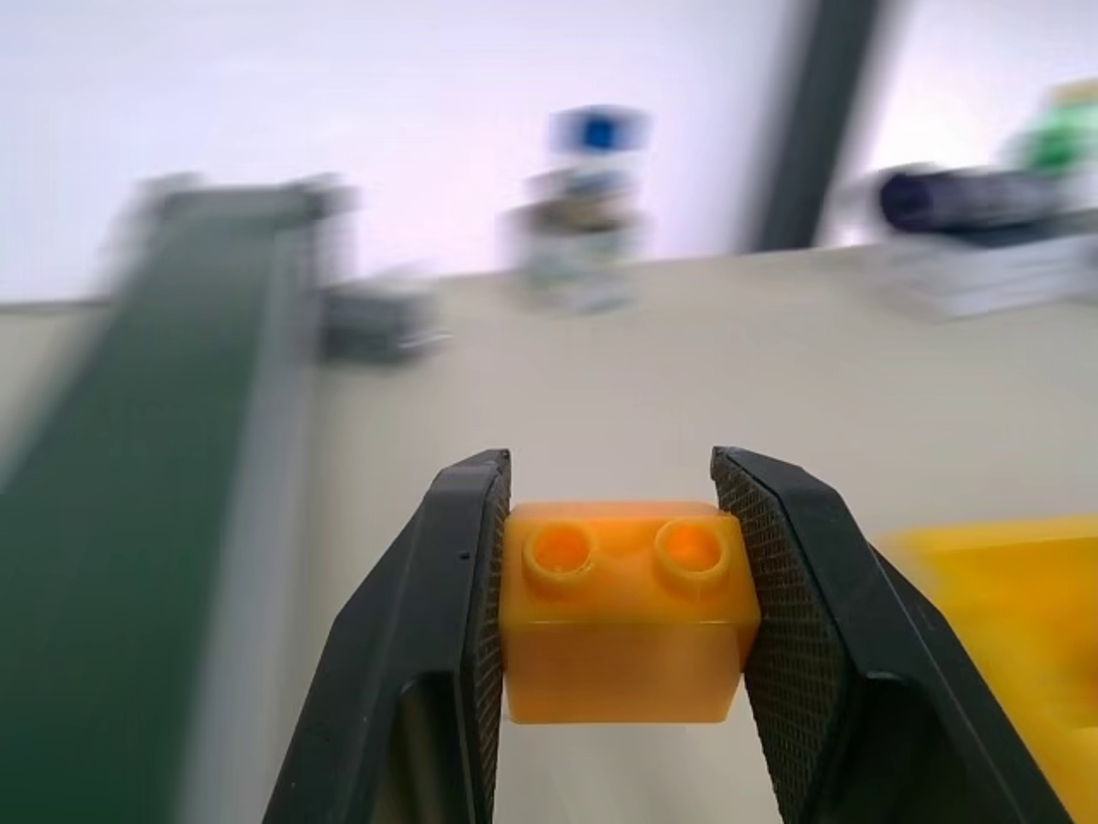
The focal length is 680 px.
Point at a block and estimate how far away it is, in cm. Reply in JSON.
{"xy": [623, 605], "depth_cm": 7.9}
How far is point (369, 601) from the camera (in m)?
0.068
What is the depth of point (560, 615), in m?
0.078
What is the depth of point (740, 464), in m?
0.091
